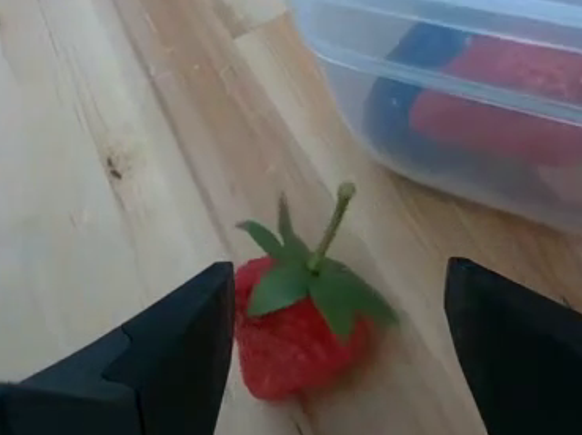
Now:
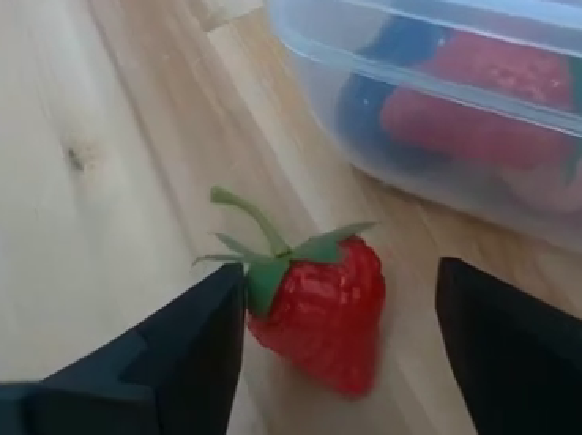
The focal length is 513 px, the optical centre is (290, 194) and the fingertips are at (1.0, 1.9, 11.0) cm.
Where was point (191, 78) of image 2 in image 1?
[222, 85]
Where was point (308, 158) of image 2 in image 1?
[340, 159]
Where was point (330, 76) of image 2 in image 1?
[357, 80]
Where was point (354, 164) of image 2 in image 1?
[385, 165]
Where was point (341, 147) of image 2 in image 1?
[372, 148]
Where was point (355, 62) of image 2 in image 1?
[382, 66]
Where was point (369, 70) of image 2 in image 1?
[396, 73]
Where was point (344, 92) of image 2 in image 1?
[372, 95]
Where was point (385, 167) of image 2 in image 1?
[417, 167]
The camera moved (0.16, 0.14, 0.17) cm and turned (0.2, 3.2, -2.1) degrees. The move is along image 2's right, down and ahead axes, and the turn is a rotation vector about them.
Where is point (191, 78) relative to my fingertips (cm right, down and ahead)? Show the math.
Match in image 1: (222, 85)
Lens distortion: small
Corrected for the turn = (222, 85) rotated by (-0.2, -3.2, 2.1) degrees = (197, 83)
Disparity in x = 197 − 191 = 6 px, too small to triangulate
Depth ≈ 17.6 cm
Right of the camera = (x − centre x) × depth / focal length = (191 − 290) × 17.6 / 513 = -3.4 cm
Down from the camera = (y − centre y) × depth / focal length = (78 − 194) × 17.6 / 513 = -4.0 cm
Offset = (right, down, depth) − fingertips = (-3.4, -4.0, 17.6) − (1.0, 1.9, 11.0) = (-4.4, -5.9, 6.6) cm
Between the fingers? no
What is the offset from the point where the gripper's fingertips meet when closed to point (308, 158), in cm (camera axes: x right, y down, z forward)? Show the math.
Match in image 1: (340, 159)
Lens distortion: small
Corrected for the turn = (340, 159) rotated by (-0.2, -3.2, 2.1) degrees = (312, 162)
Disparity in x = 312 − 308 = 4 px, too small to triangulate
Depth ≈ 15.2 cm
Right of the camera = (x − centre x) × depth / focal length = (308 − 290) × 15.2 / 513 = 0.5 cm
Down from the camera = (y − centre y) × depth / focal length = (158 − 194) × 15.2 / 513 = -1.1 cm
Offset = (right, down, depth) − fingertips = (0.5, -1.1, 15.2) − (1.0, 1.9, 11.0) = (-0.5, -3.0, 4.2) cm
Between the fingers? no
